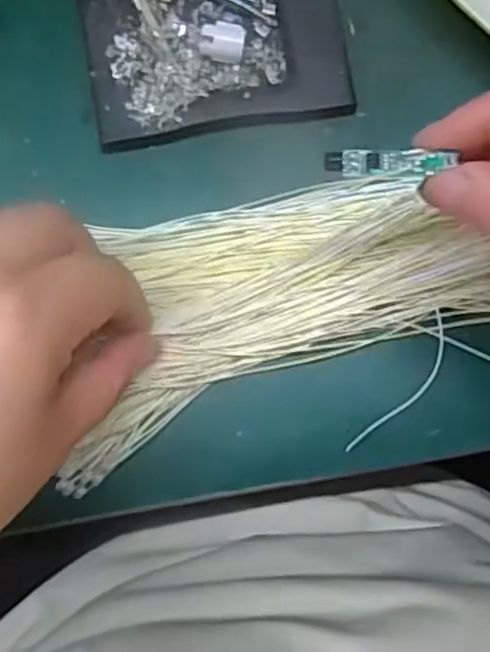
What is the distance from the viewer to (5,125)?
27.9 cm

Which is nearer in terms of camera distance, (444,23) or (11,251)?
(11,251)

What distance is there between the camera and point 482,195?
181mm

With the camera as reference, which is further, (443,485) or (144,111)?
(443,485)

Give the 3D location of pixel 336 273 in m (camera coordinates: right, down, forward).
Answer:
(0.035, -0.020, 0.264)

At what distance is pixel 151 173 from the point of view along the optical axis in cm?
27.9

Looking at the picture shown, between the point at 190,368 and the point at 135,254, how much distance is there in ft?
0.159

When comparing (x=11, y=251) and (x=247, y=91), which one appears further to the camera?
(x=247, y=91)

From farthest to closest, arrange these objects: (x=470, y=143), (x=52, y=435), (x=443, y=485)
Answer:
(x=443, y=485)
(x=52, y=435)
(x=470, y=143)

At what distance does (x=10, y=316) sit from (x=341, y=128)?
15.5 centimetres

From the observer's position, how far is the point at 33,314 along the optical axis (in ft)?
0.620

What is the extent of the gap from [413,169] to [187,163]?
0.115 m

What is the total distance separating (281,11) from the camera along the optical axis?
0.274 meters

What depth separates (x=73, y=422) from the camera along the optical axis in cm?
21.3

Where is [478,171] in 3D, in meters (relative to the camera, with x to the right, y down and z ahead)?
(0.061, -0.041, 0.182)

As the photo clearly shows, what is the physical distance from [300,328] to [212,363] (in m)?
0.036

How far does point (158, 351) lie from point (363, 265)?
83mm

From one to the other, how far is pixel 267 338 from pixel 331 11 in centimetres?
13.1

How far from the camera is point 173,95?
0.270 meters

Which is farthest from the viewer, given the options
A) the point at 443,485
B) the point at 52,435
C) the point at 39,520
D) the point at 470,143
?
the point at 443,485

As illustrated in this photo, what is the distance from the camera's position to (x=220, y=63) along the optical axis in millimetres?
274

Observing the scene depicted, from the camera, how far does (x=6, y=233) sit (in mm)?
206

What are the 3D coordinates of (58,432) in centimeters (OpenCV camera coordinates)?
(-5.4, 3.1, 20.6)
